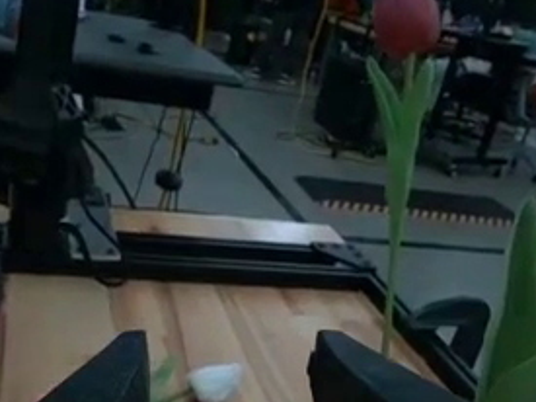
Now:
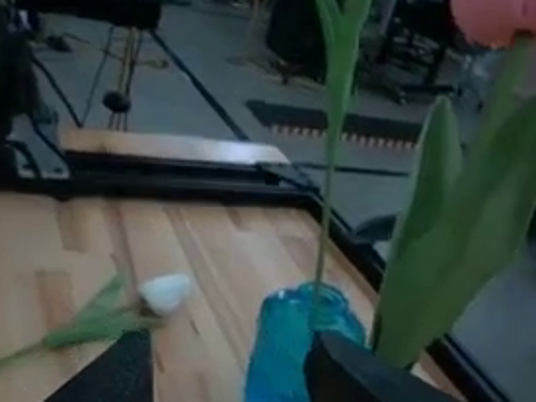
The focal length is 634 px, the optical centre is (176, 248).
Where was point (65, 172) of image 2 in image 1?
[116, 254]
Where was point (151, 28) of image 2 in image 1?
[202, 108]
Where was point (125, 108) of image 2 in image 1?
[177, 186]
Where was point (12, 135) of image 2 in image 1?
[66, 218]
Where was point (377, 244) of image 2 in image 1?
[439, 330]
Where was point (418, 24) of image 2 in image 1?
[467, 98]
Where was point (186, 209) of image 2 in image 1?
[239, 292]
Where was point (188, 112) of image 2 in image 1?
[238, 187]
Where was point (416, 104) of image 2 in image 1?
[468, 176]
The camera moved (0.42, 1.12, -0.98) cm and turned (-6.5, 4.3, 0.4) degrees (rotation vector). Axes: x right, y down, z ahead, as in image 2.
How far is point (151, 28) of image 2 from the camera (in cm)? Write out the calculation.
In image 1: (202, 108)
Lens distortion: small
Without the rotation = (202, 108) rotated by (6.5, -4.3, -0.4) degrees = (153, 30)
Shift in x = 153 - 151 = 2 px, too small to triangulate
Depth by eye: about 97.9 cm
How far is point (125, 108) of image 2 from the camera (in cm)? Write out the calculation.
In image 1: (177, 186)
Lens distortion: small
Without the rotation = (177, 186) rotated by (6.5, -4.3, -0.4) degrees = (128, 112)
Shift in y = 112 - 108 = 4 px, too small to triangulate
Depth by eye: about 138.9 cm
